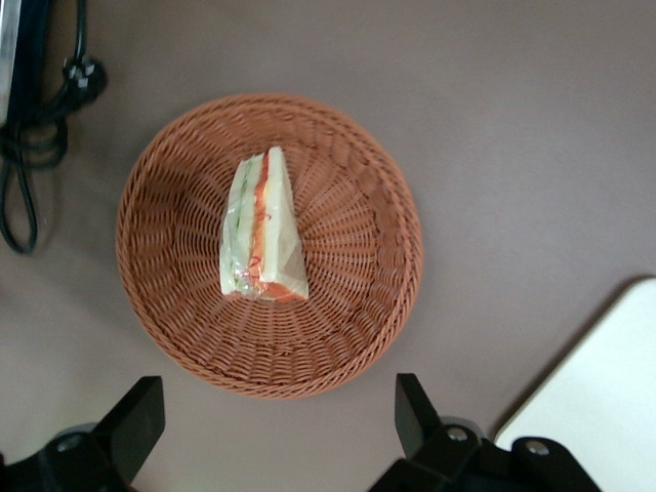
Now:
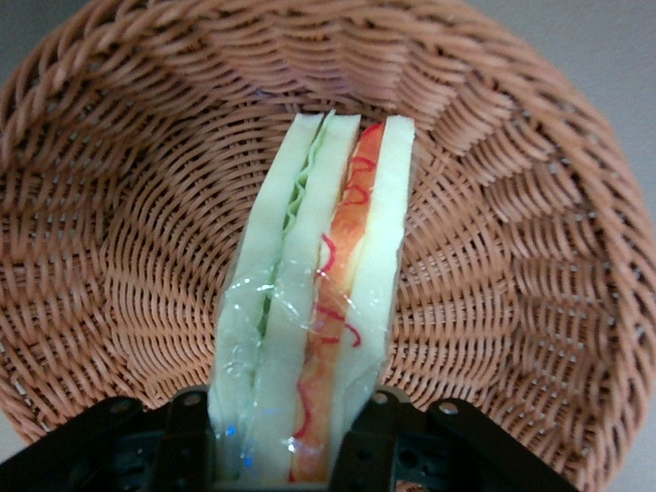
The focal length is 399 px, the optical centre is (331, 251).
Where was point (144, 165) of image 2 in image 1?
[184, 199]
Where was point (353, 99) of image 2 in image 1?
[263, 139]
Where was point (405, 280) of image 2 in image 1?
[314, 209]
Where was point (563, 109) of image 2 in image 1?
[326, 114]
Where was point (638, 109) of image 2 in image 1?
[382, 102]
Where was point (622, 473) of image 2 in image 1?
[467, 275]
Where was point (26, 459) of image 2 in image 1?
on the gripper
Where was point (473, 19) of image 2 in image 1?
[284, 97]
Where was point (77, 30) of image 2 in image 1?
[152, 147]
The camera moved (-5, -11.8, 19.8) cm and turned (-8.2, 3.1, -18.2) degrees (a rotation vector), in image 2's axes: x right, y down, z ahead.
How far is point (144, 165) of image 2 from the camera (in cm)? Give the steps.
Same point in image 1: (184, 199)
Lens distortion: small
Corrected for the turn = (184, 199) rotated by (8.2, -3.1, 18.2) degrees = (188, 88)
Parallax in y = 88 - 165 = -77 px
Pixels from centre = 88 - 251 = -163 px
Depth = (focal length * move down - pixels from centre * move ahead) / parallax = (399 * (-11.8) - (-163) * 19.8) / (-77) = (-4708.2 - (-3227.4)) / (-77) = -1480.8 / (-77) = 19.2 cm
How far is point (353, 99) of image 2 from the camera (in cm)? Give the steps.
Same point in image 1: (263, 139)
Lens distortion: small
Corrected for the turn = (263, 139) rotated by (8.2, -3.1, 18.2) degrees = (287, 53)
Parallax in x = 287 - 353 = -66 px
Pixels from centre = 287 - 331 = -44 px
Depth = (focal length * move right - pixels from centre * move ahead) / parallax = (399 * (-5) - (-44) * 19.8) / (-66) = (-1995 - (-871.2)) / (-66) = -1123.8 / (-66) = 17.0 cm
